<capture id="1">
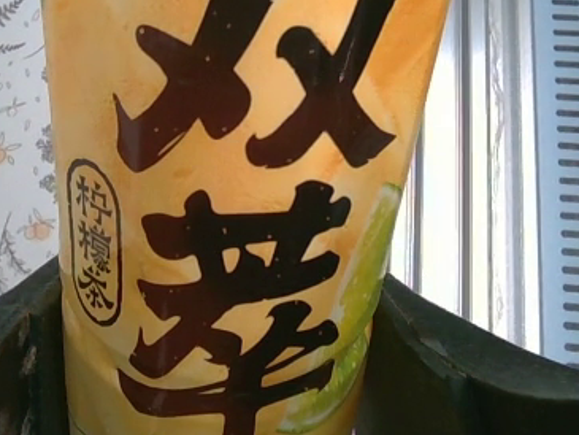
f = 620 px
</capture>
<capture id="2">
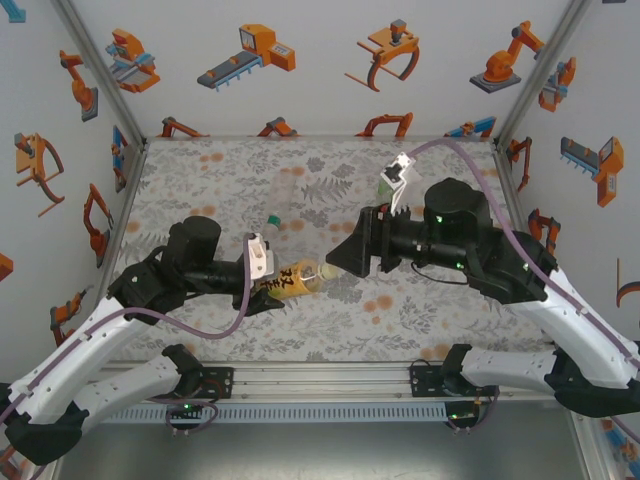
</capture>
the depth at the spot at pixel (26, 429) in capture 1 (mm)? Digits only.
87
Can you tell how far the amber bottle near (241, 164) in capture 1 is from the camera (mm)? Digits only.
72
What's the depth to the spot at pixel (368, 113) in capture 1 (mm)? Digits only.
75
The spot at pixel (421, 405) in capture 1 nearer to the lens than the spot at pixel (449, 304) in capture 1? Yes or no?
Yes.
